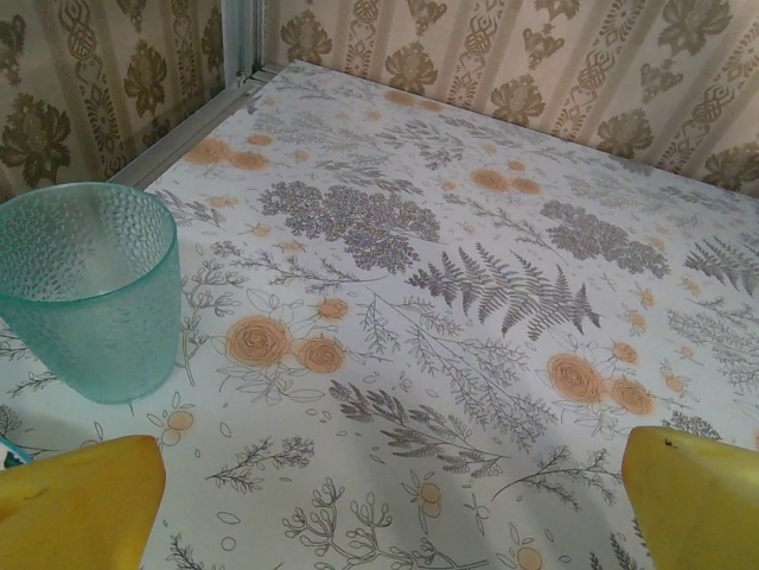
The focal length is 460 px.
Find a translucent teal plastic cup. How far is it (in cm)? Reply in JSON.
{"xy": [101, 302], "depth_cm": 17.5}
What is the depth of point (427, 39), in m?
0.562
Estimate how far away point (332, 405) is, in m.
0.271
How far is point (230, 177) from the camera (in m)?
0.402
